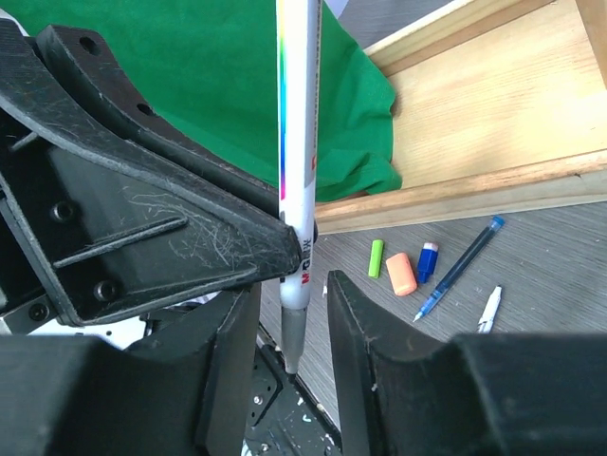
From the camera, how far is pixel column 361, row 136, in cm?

about 46.3 centimetres

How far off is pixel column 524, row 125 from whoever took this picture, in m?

about 0.343 metres

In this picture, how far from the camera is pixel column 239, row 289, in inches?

about 4.5 inches

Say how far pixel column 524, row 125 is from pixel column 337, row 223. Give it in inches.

about 8.4 inches

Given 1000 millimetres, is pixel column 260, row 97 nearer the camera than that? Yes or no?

yes

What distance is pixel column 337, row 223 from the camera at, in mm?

about 449 millimetres

